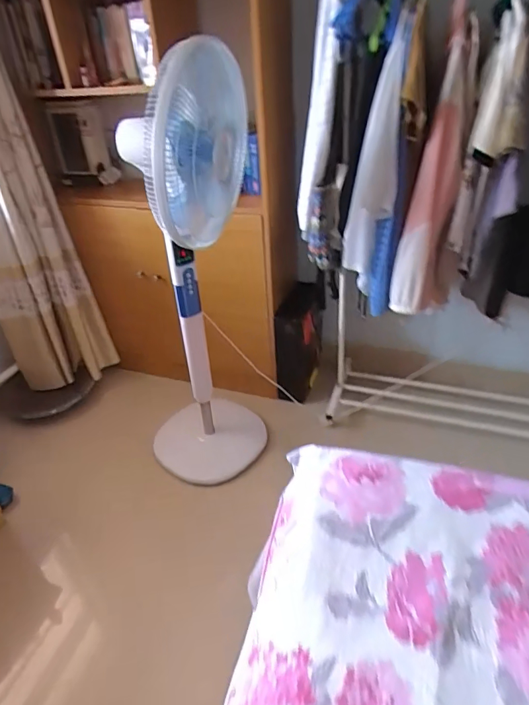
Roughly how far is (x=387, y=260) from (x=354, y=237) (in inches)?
4.42

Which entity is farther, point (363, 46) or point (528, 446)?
point (528, 446)

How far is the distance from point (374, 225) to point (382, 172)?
141mm

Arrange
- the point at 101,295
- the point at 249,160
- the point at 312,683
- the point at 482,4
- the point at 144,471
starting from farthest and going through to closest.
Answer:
the point at 144,471, the point at 101,295, the point at 249,160, the point at 482,4, the point at 312,683

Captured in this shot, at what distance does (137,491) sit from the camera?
6.826 ft

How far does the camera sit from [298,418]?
69.05 inches

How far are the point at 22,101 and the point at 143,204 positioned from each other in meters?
0.539

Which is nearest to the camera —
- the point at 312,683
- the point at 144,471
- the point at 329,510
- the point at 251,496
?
the point at 312,683

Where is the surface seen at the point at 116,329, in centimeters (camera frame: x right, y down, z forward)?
(-60.5, -9.3, 180.4)

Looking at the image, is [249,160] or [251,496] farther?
[251,496]

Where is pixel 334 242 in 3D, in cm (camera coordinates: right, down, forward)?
(21.2, -33.1, 133.2)

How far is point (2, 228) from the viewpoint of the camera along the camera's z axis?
146.9 centimetres

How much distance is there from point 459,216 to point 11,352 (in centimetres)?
160.5

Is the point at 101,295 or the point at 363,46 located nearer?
the point at 363,46

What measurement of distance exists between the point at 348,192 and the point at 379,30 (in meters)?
0.388

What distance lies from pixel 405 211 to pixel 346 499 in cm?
77.2

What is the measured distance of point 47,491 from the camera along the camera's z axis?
2.050 meters

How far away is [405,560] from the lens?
2.421 ft

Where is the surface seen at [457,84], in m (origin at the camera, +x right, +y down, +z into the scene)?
(0.442, -0.613, 1.015)

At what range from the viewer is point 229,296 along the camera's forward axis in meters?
1.596

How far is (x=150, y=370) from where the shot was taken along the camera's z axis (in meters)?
1.889

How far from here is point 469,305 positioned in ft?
5.168

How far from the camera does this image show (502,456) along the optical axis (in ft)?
4.905
